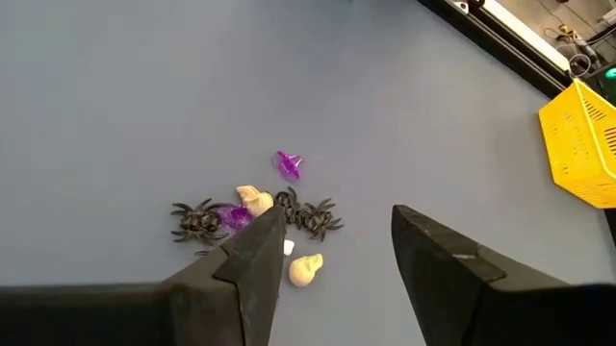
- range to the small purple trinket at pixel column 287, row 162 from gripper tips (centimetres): 11.4
